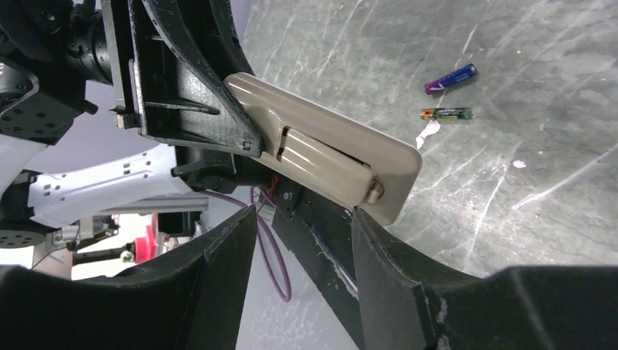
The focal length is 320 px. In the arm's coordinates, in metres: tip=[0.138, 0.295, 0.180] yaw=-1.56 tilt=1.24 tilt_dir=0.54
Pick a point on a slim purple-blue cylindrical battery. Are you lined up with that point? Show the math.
Slim purple-blue cylindrical battery: pixel (464, 73)
Going straight down, the gripper lands at: (489, 208)
Offset right in the image ~ -0.009 m
Offset up in the image ~ 0.108 m
Image right, in the arm's axes = (cos(yaw), sin(yaw)) = (cos(-1.56), sin(-1.56)) = (0.011, -1.000)
Image up, in the arm's axes = (-sin(yaw), cos(yaw)) = (1.000, 0.011)
Move = offset right * image right + offset up * image up = -0.009 * (0.011, -1.000) + 0.108 * (1.000, 0.011) = (0.108, 0.010) m
Target = tip + move = (0.138, 0.295) + (0.108, 0.010) = (0.246, 0.305) m
Distance to move = sqrt(0.108**2 + 0.010**2) = 0.108 m
Lined up (within 0.02 m)? 0.108 >= 0.02, so no
